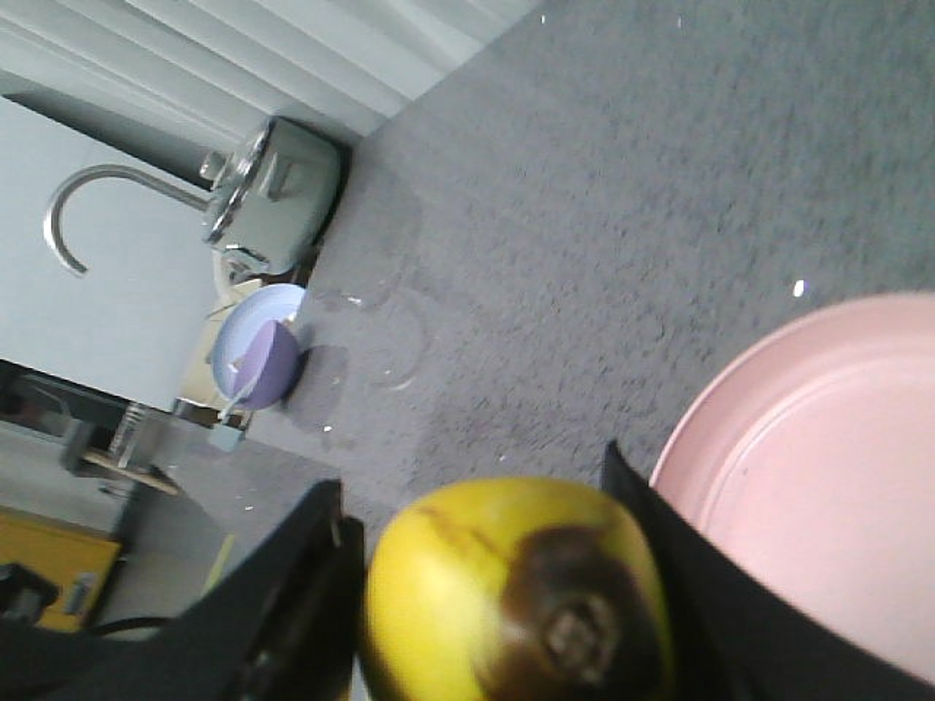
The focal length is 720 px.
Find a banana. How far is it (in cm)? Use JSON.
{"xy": [514, 587], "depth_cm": 7.4}
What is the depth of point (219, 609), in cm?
7.4
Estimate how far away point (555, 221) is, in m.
0.580
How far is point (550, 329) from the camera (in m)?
0.524
